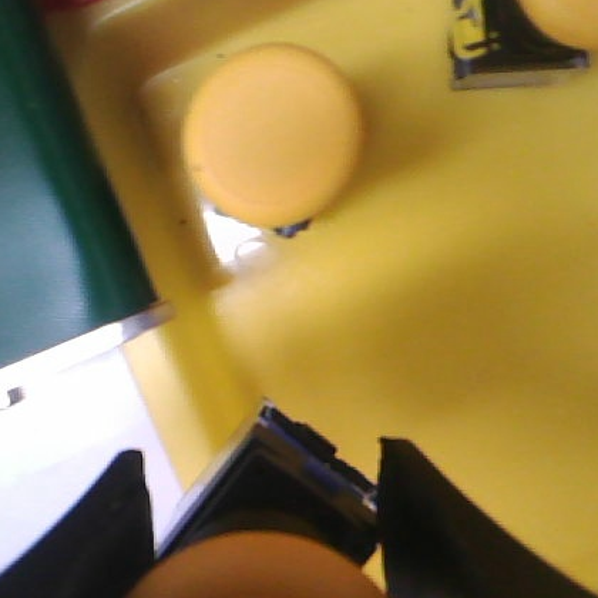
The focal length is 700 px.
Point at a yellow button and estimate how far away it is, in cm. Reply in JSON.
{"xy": [272, 127], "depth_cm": 14.8}
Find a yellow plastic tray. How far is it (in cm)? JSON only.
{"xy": [500, 303], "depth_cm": 22.4}
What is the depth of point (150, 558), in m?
0.105
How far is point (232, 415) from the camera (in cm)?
22.4
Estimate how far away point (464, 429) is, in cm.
23.0
